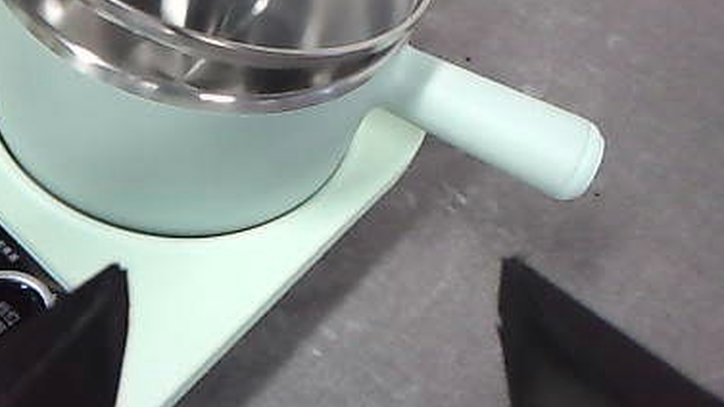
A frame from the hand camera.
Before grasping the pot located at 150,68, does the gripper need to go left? yes
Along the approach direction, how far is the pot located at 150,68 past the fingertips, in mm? ~133 millimeters
